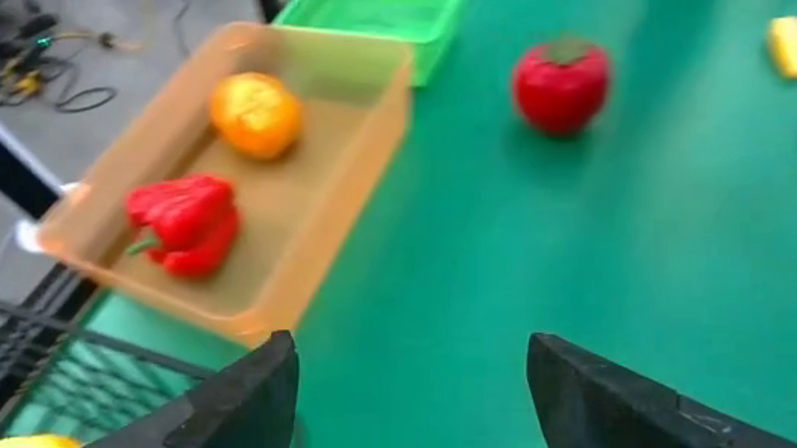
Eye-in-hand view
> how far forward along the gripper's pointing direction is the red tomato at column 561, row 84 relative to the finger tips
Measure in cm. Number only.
26
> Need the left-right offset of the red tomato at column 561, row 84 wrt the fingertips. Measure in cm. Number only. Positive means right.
+12
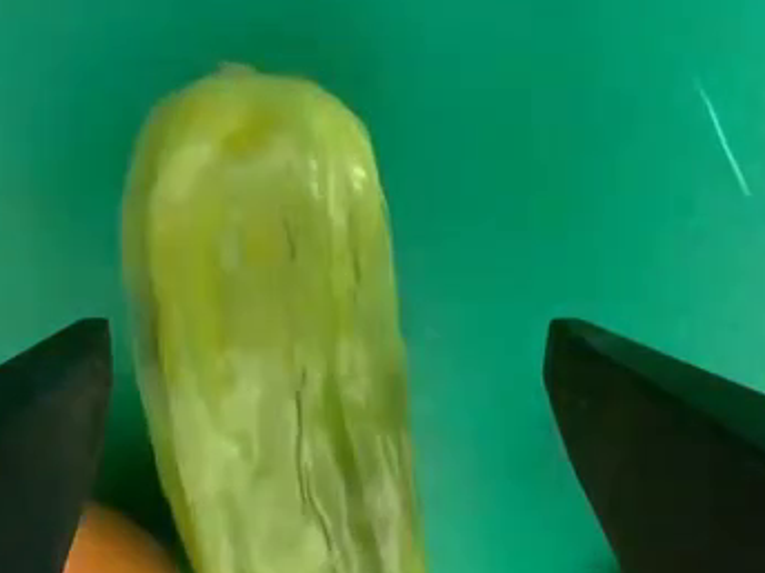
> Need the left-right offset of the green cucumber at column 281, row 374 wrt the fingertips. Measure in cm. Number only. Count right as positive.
-1
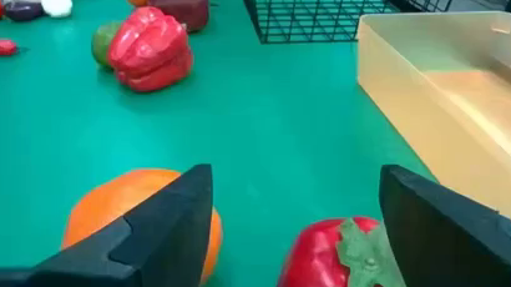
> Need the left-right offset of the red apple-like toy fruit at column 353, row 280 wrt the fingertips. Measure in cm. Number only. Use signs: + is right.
+2
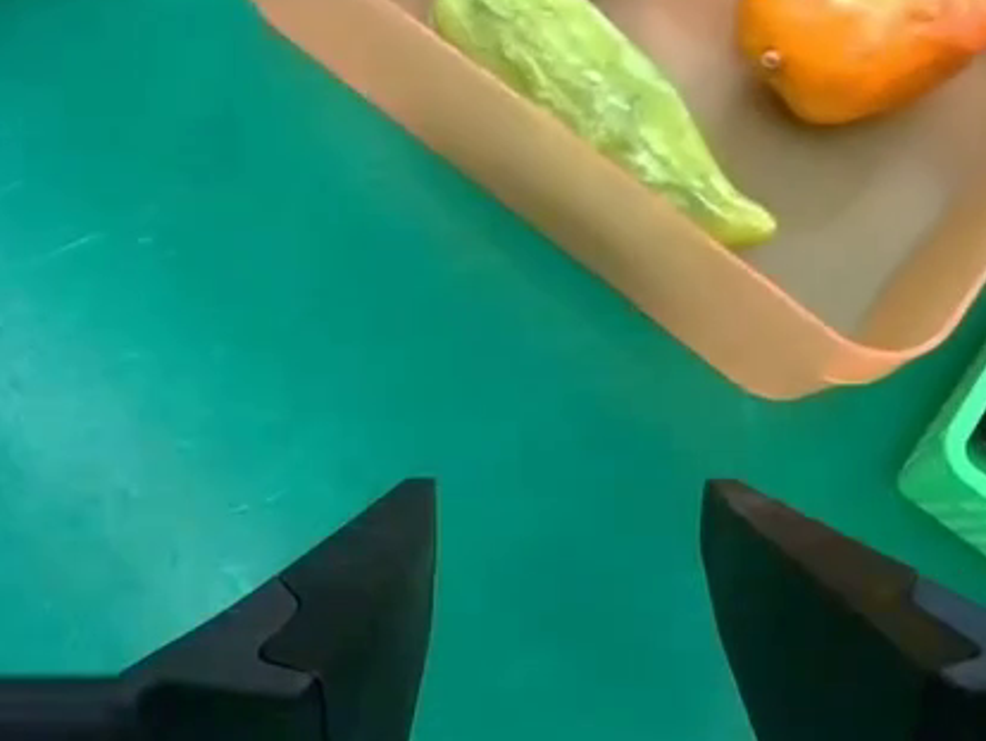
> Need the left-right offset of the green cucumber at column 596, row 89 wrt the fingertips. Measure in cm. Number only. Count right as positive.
+1
